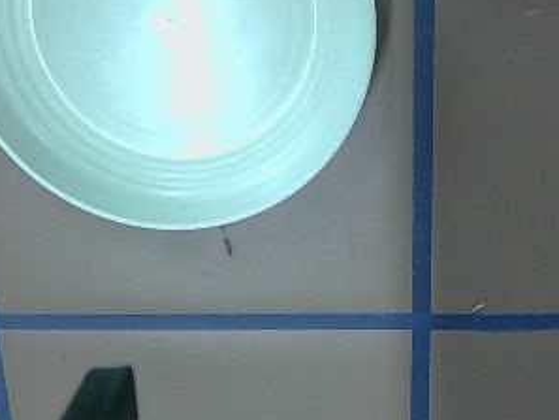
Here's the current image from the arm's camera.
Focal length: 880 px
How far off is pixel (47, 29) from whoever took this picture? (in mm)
Approximately 423 mm.
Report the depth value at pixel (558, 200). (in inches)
Approximately 17.2 in.
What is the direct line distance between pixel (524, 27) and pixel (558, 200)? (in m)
Approximately 0.091 m.
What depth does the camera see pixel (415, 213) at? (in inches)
Approximately 17.6 in.
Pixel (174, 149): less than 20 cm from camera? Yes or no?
No.
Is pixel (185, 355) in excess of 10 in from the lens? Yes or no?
Yes.
